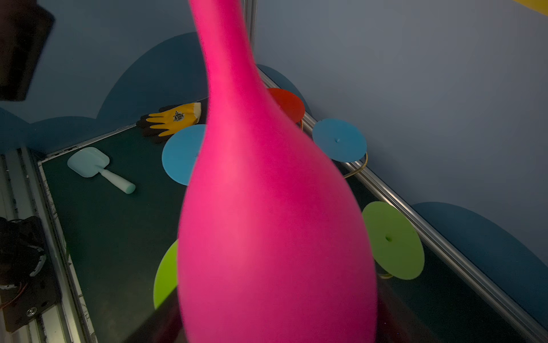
1. Let me know whether the surface at (82, 248) is farther from the camera than 76 centimetres. (Y/N)
N.
2. How far is the surface at (123, 221) from where the picture was taken, in centimeters? A rough figure will do. Say it as you would aloud.
Forty-seven centimetres.
3. Pick the nearer of the surface at (71, 179) and the surface at (184, 26).
The surface at (71, 179).
